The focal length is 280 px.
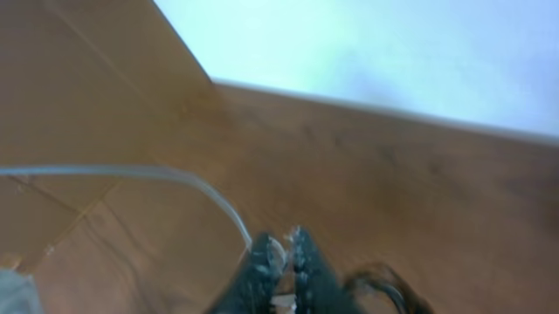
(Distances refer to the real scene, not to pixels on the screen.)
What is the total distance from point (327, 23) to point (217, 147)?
431mm

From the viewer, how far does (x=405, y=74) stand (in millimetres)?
518

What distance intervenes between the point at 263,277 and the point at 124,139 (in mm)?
971

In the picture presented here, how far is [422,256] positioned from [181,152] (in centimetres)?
67.9

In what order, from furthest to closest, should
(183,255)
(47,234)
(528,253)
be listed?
(47,234)
(183,255)
(528,253)

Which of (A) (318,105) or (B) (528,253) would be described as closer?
(B) (528,253)

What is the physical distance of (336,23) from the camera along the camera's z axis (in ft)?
1.70

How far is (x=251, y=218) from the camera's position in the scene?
0.59 metres

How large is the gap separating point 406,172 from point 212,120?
0.58m

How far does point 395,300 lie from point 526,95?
0.36 meters

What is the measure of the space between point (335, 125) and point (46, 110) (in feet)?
2.47

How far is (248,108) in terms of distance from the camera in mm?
833

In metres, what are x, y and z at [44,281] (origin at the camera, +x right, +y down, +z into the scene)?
(-0.631, 0.341, 0.761)

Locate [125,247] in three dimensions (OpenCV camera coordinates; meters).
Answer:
(-0.379, 0.230, 0.705)

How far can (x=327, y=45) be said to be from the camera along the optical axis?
575mm

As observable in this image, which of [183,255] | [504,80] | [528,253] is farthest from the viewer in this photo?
[183,255]

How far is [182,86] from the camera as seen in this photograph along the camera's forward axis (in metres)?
0.99

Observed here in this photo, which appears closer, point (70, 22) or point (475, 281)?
point (475, 281)

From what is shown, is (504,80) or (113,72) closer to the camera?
(504,80)

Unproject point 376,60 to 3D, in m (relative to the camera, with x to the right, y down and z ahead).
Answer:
(0.186, -0.179, 0.531)

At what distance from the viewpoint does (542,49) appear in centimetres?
36.2

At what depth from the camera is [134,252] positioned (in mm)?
680

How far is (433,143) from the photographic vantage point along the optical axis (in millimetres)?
522
